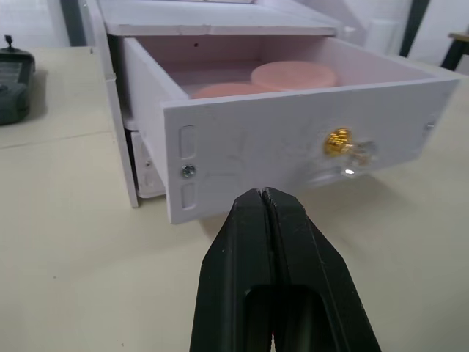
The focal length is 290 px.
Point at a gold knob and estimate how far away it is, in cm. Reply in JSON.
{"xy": [338, 141], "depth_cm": 12.9}
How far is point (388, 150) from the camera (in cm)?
15.1
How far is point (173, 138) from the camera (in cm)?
9.9
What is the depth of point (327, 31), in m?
0.200
